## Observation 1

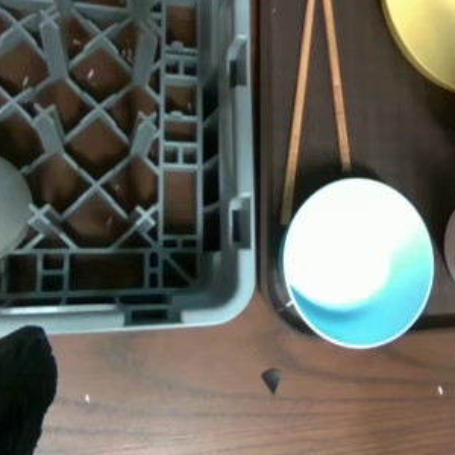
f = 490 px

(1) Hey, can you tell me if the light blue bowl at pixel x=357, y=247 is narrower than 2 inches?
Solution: no
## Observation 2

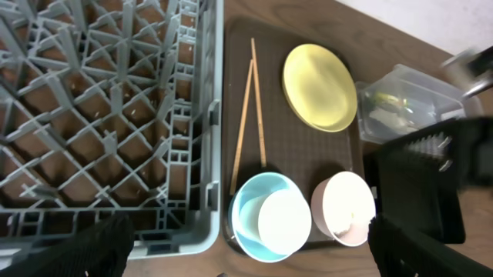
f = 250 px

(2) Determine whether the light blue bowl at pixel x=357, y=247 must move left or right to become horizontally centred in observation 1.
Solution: left
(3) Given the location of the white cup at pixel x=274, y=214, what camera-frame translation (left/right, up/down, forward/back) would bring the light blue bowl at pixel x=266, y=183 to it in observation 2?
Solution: right: 0.3 inches / down: 1.1 inches / back: 2.0 inches
